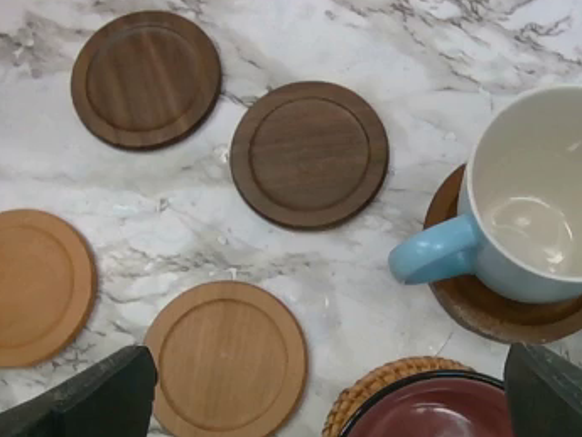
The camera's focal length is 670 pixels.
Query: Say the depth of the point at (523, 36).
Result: 39.3cm
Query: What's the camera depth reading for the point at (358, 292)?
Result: 36.1cm
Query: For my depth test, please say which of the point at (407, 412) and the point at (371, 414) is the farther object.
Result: the point at (407, 412)
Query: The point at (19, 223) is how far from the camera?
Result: 39.4cm
